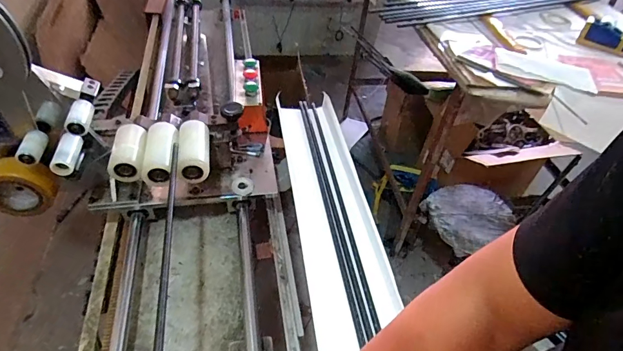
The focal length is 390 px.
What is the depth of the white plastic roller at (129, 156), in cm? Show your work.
Opposite edges: (132, 123), (122, 182)
Real size ~ 11.3 cm
Apparent size = sqrt((132 - 122)**2 + (182 - 123)**2) = 60 px
Depth = focal length * real size / apparent size = 390 * 11.3 / 60 = 73.5 cm
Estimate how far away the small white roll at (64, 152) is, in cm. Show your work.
Opposite edges: (77, 135), (60, 176)
Real size ~ 7.6 cm
Apparent size = sqrt((77 - 60)**2 + (176 - 135)**2) = 44 px
Depth = focal length * real size / apparent size = 390 * 7.6 / 44 = 67.4 cm
